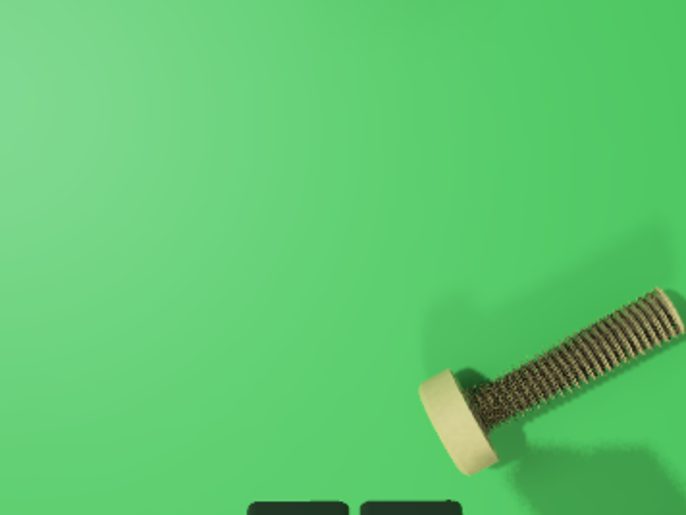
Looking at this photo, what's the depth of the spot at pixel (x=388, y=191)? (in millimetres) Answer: 164 mm
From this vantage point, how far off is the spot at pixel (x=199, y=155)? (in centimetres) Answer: 16.5 cm
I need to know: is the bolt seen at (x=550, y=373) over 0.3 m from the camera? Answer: no
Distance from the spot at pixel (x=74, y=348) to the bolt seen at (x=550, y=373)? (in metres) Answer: 0.074 m
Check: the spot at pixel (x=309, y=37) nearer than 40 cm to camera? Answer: yes
